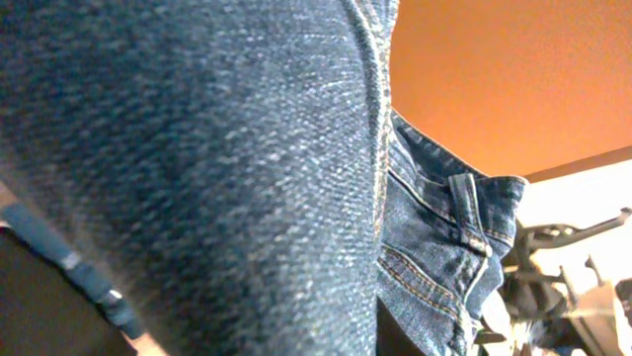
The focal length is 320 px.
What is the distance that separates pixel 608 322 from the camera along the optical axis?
2007 mm

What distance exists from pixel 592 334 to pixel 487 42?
7.436ft

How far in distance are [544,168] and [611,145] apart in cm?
13.9

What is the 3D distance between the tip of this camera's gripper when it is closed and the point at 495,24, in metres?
0.82

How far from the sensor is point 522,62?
723 mm

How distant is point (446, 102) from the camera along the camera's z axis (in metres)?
0.85

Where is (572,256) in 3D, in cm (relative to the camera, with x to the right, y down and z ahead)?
(184.2, 55.9, 228.5)

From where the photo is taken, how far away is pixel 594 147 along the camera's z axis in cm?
75.3

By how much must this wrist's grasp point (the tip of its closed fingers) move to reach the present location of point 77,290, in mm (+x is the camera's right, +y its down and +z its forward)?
(-248, 82, 235)

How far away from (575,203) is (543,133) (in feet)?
6.40

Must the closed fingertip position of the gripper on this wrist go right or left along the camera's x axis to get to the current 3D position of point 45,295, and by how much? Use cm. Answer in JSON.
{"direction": "left", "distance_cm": 26.6}

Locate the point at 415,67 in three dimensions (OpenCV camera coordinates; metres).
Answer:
(0.260, -0.293, 0.844)

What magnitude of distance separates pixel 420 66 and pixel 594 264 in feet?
7.89

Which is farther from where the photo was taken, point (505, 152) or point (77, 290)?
point (505, 152)

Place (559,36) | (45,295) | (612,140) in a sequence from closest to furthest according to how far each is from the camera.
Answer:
(45,295) → (559,36) → (612,140)

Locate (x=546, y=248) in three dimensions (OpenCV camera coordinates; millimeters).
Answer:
(1625, 493, 2243)

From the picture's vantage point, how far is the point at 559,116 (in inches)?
29.53

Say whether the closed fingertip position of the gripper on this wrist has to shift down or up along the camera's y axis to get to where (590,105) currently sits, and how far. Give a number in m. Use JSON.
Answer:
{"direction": "up", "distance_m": 0.199}

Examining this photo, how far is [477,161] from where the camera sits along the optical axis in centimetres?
90.4

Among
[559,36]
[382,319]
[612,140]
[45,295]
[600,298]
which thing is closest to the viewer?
[382,319]

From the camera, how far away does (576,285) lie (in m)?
2.21

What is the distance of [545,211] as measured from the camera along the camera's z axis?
238.0 cm

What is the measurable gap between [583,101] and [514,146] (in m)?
0.17

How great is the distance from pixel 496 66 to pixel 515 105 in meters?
0.11

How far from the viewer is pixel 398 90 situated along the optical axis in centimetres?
90.4

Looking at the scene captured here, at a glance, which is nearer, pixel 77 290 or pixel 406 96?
pixel 77 290

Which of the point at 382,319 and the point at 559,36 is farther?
the point at 559,36
